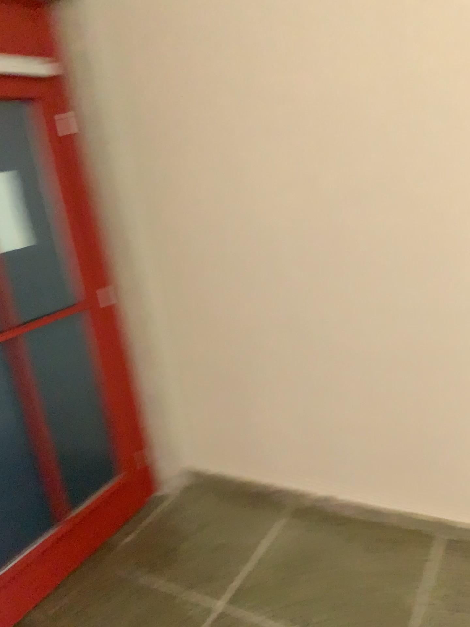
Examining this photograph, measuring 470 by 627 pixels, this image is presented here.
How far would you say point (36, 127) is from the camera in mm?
2158

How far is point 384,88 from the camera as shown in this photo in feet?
5.91

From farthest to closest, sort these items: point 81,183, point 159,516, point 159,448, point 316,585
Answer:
point 159,448
point 159,516
point 81,183
point 316,585

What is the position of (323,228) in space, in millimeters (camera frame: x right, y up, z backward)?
(353, 312, -2068)

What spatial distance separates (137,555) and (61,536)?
0.34m

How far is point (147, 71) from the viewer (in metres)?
2.26

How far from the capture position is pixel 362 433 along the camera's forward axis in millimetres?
2254

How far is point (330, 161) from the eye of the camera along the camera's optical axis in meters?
1.97

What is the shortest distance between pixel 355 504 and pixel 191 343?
107cm

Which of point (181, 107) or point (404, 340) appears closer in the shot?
point (404, 340)

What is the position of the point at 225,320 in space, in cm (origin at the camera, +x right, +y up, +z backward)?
(-4, -7, -245)

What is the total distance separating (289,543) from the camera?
226 cm

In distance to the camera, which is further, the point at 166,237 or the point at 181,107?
the point at 166,237

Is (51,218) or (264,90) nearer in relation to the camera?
(264,90)

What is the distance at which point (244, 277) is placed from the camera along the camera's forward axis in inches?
91.5

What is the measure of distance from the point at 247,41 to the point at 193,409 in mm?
1726

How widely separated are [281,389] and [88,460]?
967 millimetres

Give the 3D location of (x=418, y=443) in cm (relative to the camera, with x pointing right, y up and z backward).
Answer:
(75, -56, -213)

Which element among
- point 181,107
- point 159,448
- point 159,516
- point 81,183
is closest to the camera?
point 181,107

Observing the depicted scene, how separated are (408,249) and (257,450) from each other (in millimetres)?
1248

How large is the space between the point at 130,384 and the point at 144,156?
1.11m

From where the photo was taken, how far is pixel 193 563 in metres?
2.23

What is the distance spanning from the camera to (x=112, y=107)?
2.38 m
